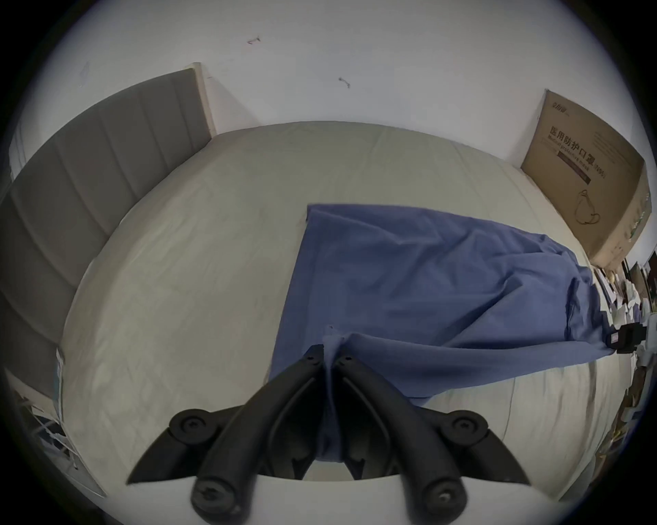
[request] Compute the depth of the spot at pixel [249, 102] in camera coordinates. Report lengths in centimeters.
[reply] Looks like 57.4cm.
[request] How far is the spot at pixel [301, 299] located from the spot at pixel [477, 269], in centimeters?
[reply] Roughly 21.0cm in a straight line.
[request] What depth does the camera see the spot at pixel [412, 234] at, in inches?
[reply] Around 9.0in.
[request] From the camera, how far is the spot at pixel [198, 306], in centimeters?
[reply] Close to 18.2cm.
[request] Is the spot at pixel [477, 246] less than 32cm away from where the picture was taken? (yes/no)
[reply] yes
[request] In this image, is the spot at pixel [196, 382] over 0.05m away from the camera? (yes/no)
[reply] yes
